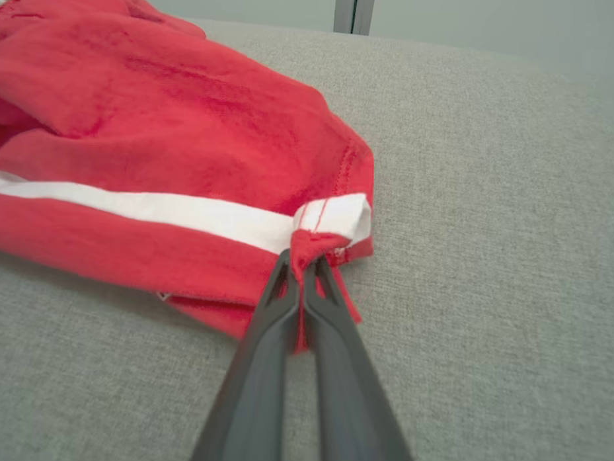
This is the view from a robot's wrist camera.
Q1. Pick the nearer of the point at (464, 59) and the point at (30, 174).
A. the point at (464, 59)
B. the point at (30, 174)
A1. B

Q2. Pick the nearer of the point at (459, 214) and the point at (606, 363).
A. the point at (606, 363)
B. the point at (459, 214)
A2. A

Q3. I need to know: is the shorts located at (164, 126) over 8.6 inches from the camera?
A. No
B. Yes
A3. A

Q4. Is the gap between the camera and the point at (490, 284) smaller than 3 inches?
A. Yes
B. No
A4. B

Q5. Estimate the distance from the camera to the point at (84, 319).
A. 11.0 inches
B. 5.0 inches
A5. B

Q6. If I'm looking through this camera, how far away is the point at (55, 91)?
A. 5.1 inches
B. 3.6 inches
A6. A

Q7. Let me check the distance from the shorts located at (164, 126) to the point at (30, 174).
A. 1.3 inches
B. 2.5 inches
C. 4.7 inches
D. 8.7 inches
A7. B

